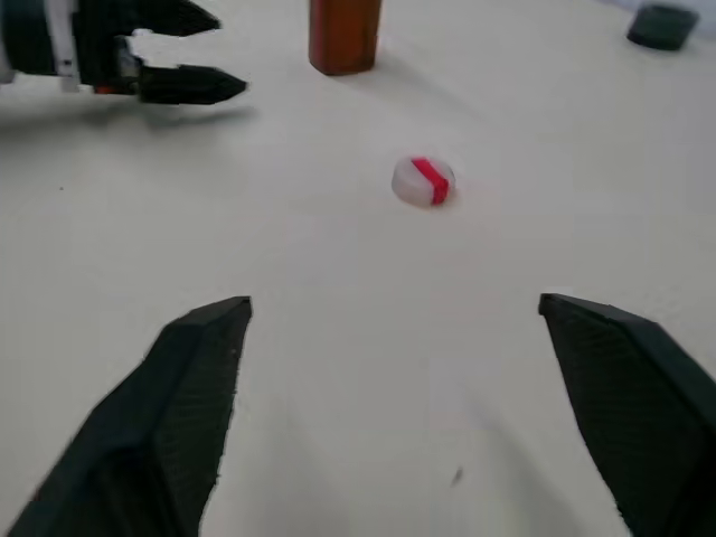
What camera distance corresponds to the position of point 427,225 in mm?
253

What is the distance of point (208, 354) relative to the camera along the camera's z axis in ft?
0.24

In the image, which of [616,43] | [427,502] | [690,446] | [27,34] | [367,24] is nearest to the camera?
[690,446]

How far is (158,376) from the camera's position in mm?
64

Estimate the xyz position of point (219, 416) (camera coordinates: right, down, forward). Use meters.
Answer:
(-0.023, 0.026, 0.077)

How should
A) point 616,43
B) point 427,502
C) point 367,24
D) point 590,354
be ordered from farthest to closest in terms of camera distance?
point 616,43 → point 367,24 → point 427,502 → point 590,354

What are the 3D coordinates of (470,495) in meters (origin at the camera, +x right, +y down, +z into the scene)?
(0.039, 0.076, 0.146)

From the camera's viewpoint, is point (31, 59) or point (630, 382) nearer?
point (630, 382)

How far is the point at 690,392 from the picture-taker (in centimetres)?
6.1

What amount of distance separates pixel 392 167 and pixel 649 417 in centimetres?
24.6

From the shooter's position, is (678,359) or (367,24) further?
(367,24)

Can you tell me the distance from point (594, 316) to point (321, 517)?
0.321 feet

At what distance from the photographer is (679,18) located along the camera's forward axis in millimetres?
504

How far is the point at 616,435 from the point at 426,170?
21.1cm

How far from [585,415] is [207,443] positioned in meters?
0.07

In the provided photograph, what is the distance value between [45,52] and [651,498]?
1.139ft

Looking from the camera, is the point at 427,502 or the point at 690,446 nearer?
the point at 690,446

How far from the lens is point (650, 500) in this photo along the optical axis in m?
0.07

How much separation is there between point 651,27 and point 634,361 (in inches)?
23.81

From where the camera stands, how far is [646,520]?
0.07m

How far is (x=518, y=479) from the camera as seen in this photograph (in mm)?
146

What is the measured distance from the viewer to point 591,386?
82mm

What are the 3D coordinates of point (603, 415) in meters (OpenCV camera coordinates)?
(0.044, 0.026, 0.077)
